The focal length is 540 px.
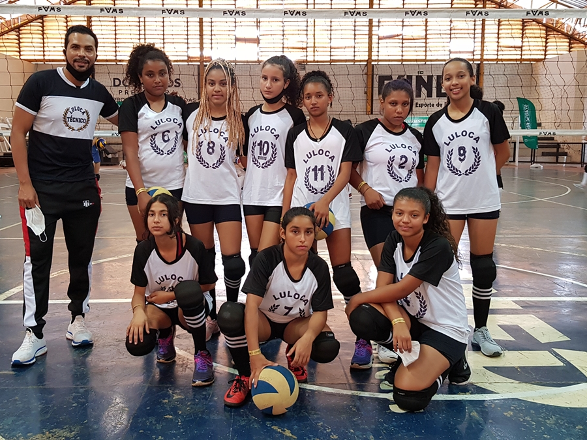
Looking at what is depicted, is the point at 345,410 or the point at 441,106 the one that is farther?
the point at 441,106

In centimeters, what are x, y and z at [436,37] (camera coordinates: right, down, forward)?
(592, -756, 2260)

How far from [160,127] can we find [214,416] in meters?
1.67

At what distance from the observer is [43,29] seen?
2335 centimetres

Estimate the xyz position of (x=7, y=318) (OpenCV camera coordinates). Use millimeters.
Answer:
(-1913, 659, 3569)

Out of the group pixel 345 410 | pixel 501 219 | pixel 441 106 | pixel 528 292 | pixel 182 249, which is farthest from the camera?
pixel 441 106

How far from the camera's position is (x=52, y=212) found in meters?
2.98

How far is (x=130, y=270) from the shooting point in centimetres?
492

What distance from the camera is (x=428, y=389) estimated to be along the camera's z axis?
2393mm

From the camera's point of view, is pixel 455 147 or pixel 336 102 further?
pixel 336 102

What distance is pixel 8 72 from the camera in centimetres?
2213

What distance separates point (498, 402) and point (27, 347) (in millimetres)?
2400

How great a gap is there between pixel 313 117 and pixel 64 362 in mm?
1889

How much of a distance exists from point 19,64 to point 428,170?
2410 centimetres

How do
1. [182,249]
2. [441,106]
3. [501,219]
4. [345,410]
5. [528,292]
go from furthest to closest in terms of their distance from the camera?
1. [441,106]
2. [501,219]
3. [528,292]
4. [182,249]
5. [345,410]

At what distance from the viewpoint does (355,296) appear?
2601mm

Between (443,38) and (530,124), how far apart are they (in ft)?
25.4

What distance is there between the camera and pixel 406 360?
246 cm

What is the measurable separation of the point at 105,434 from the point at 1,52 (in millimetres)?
25653

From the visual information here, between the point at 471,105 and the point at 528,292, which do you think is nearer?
the point at 471,105

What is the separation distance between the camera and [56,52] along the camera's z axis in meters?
24.2

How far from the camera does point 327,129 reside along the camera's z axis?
115 inches

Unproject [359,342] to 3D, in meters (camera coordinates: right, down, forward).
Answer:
(0.35, 0.66, 2.91)
